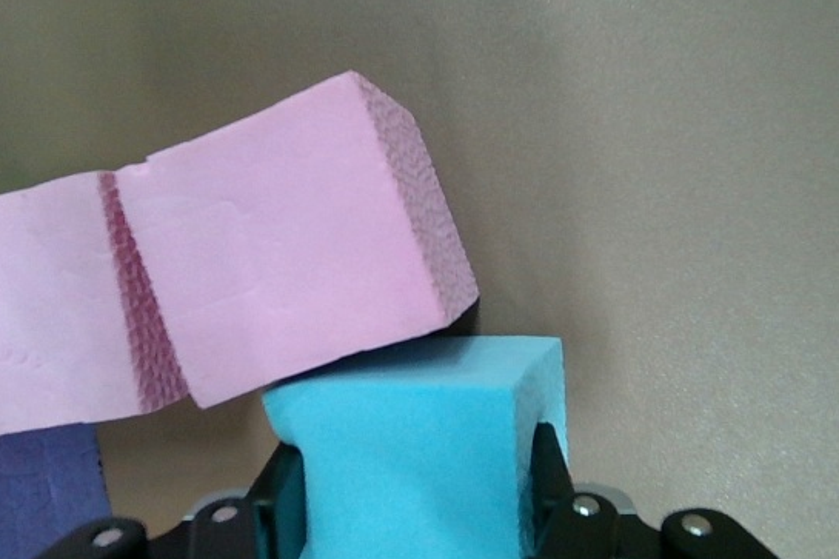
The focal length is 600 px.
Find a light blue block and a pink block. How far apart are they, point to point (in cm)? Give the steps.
Light blue block: at (411, 431), depth: about 12.3 cm
Pink block: at (280, 245), depth: about 13.0 cm
Offset across the image: about 4.8 cm
Depth offset = 13.0 - 12.3 = 0.7 cm
Distance = sqrt(offset across the image^2 + depth offset^2) = sqrt(4.8^2 + 0.7^2) = 4.9 cm
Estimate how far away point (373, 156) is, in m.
0.128
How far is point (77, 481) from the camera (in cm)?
19.5
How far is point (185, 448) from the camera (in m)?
0.203
